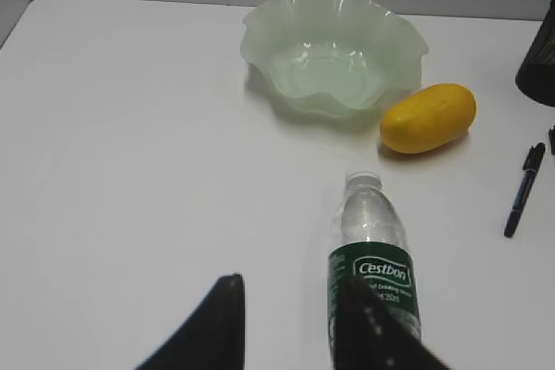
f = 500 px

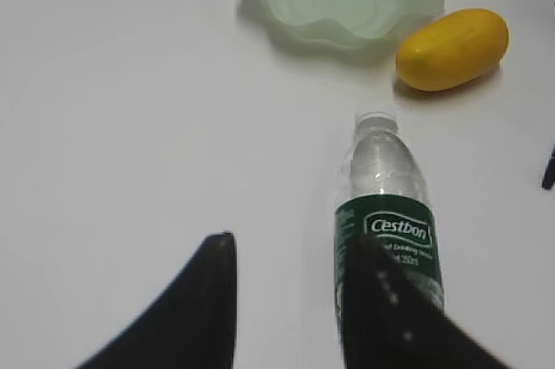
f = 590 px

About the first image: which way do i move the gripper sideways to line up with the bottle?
right

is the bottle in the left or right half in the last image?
right

